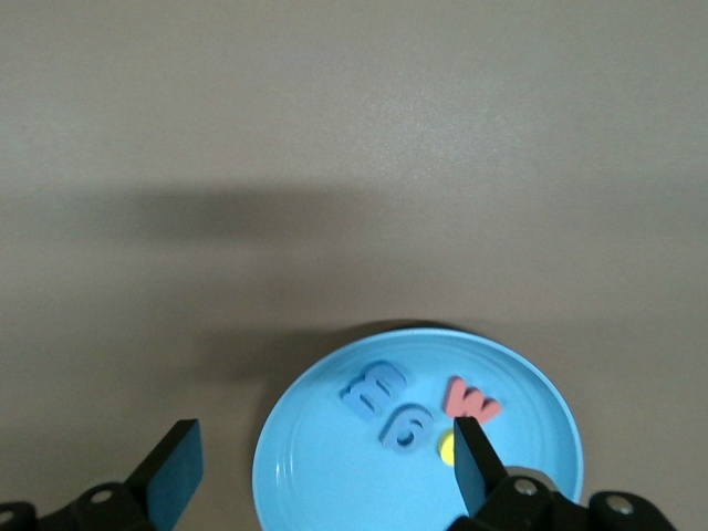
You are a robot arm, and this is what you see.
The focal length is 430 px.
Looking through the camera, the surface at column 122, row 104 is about 229 mm away.
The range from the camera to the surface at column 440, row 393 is 263 mm.
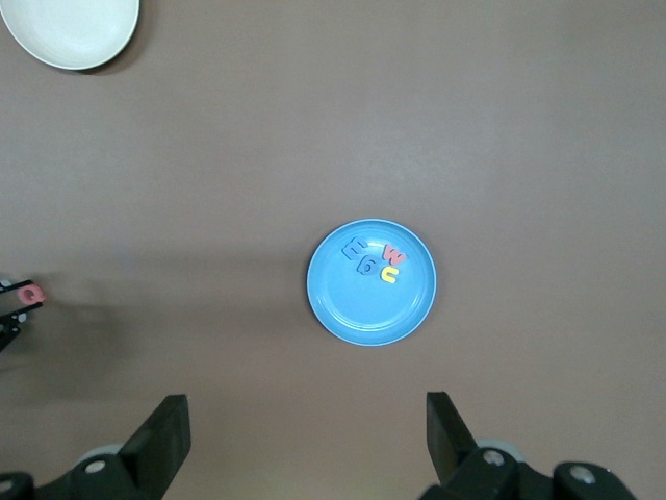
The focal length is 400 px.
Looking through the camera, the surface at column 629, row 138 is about 611 mm away.
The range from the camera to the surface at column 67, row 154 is 617 mm.
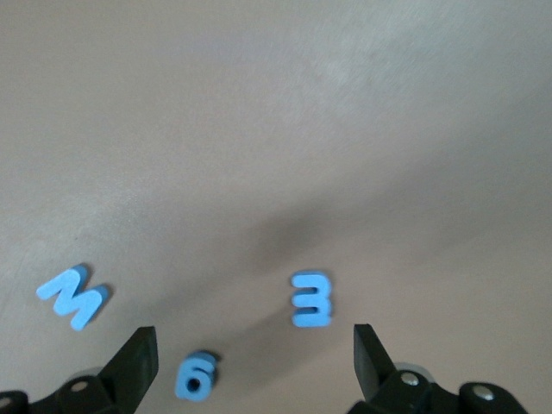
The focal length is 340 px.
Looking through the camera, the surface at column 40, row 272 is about 223 mm away.
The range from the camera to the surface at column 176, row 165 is 212 mm.
